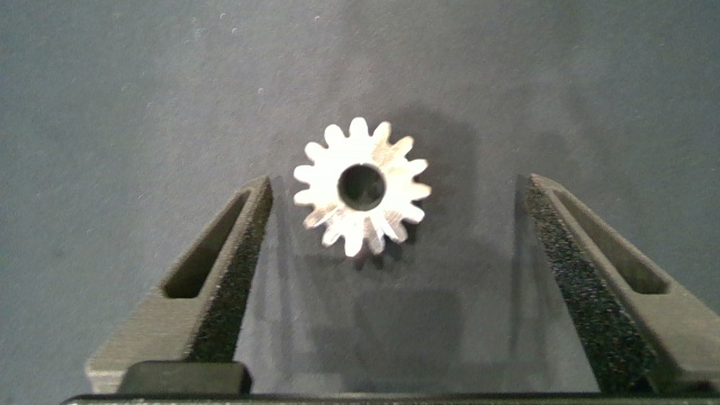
The spot at 125,246 lies at roughly 14.3 cm from the camera.
The estimated depth of the larger gear at 326,179 from the camera is 11.1 cm.
Seen from the camera, the spot at 440,284 lies at a depth of 14.2 cm.
The camera is separated from the spot at 468,73 by 13.1 cm.
The spot at 134,129 appears at a camera distance of 13.8 cm.
From the look of it, the spot at 73,137 is 13.9 cm from the camera.
